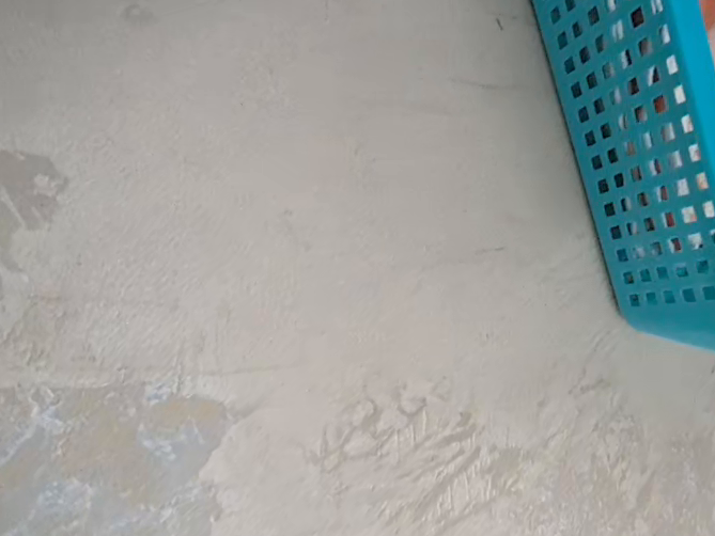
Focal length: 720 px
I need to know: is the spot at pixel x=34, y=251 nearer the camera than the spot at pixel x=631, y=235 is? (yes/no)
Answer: yes
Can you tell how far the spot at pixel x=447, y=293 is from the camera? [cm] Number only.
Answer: 30.6
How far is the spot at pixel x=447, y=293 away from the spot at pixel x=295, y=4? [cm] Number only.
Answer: 11.7
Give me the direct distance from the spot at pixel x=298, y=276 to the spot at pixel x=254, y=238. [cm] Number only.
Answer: 1.9
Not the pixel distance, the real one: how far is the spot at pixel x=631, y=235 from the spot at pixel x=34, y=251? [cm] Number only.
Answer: 22.8
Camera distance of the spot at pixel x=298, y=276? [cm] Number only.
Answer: 28.1
